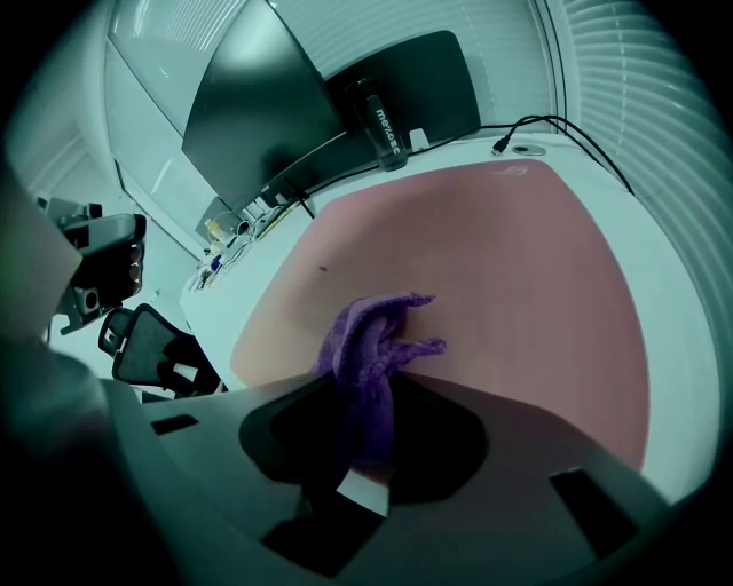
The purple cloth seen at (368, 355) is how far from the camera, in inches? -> 3.5in
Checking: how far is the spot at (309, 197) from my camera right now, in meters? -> 0.528m
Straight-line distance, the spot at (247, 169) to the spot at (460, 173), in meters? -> 0.518m
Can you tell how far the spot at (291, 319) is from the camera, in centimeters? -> 20.0cm
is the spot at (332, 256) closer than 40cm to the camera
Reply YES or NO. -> YES
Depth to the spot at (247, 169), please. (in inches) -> 14.4in
